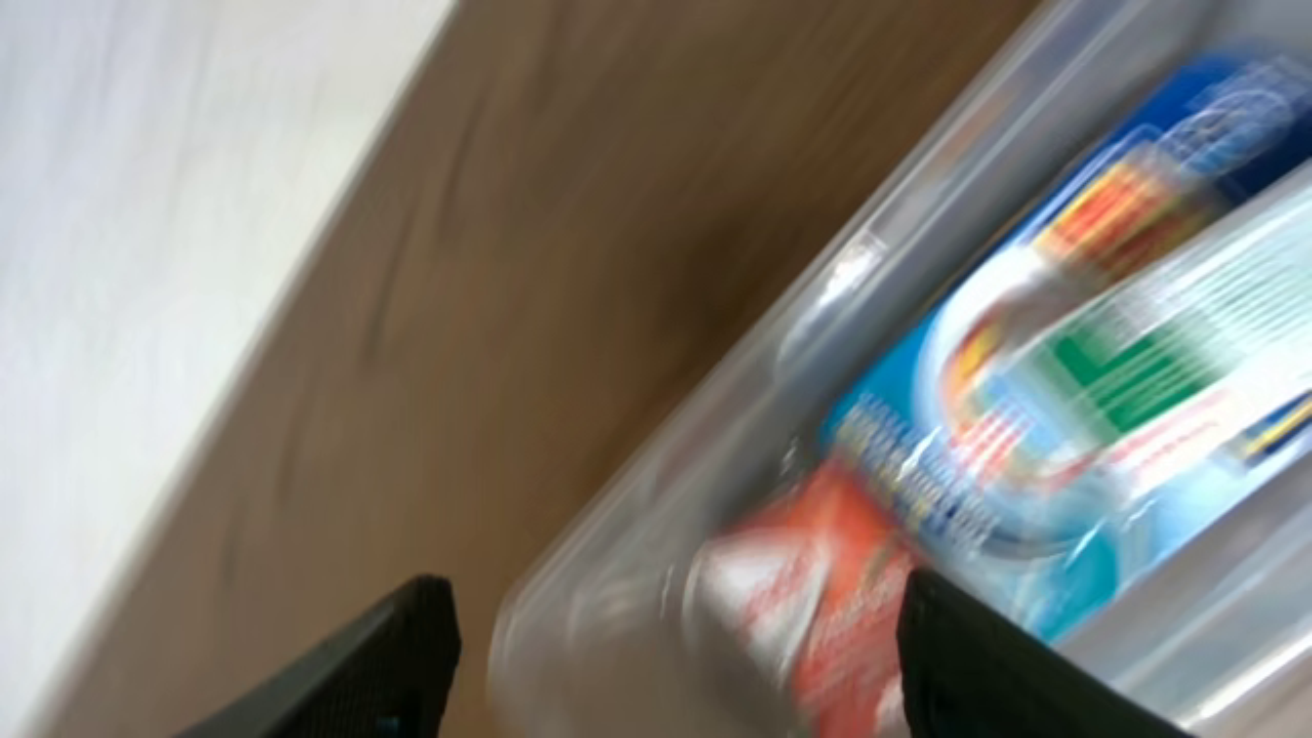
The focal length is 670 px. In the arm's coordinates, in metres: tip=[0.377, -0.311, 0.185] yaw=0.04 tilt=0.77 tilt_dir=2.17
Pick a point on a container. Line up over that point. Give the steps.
Container: at (603, 673)
Where the gripper would land: (856, 539)
Error right in the picture ≈ -0.127 m
Error up in the picture ≈ -0.069 m
Picture right, in the arm's axes = (cos(yaw), sin(yaw)) = (cos(0.04), sin(0.04)) = (0.999, 0.040)
Picture up, in the arm's axes = (-sin(yaw), cos(yaw)) = (-0.040, 0.999)
Move = error right × picture right + error up × picture up = -0.127 × (0.999, 0.040) + (-0.069) × (-0.040, 0.999) = (-0.124, -0.074) m
Target = tip + move = (0.377, -0.311) + (-0.124, -0.074) = (0.253, -0.385) m
Length of the move = √((-0.124)² + (-0.074)²) = 0.144 m
Lined up before moving (within 0.02 m)? 0.144 ≥ 0.02, so no
